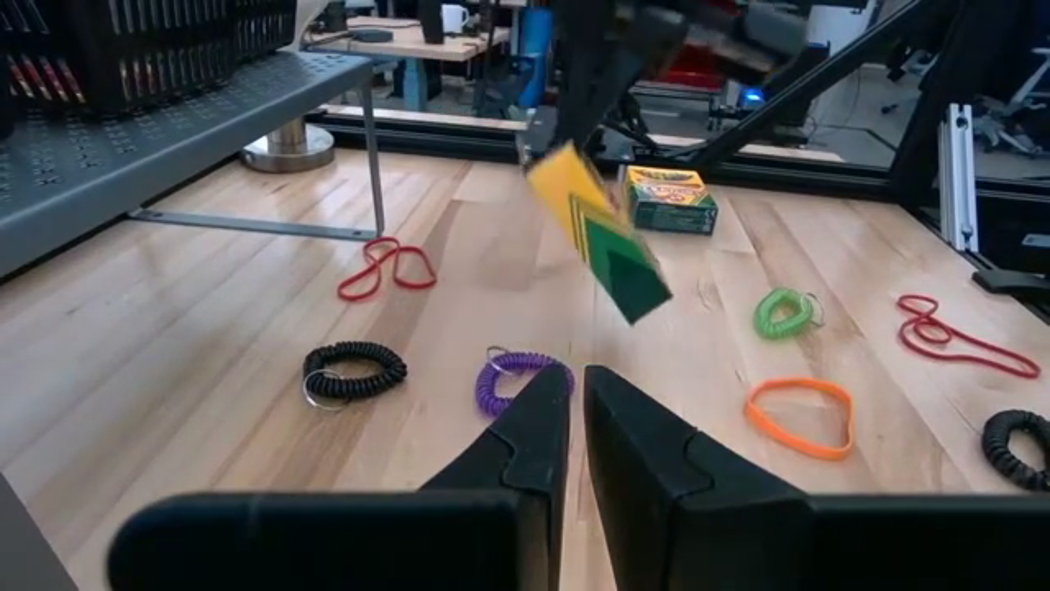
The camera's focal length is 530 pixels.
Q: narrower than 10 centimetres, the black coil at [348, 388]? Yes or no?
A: Yes.
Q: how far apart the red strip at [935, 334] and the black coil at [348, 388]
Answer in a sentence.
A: They're about 39.0 centimetres apart.
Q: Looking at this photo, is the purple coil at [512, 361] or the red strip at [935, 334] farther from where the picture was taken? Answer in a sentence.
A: I think the red strip.
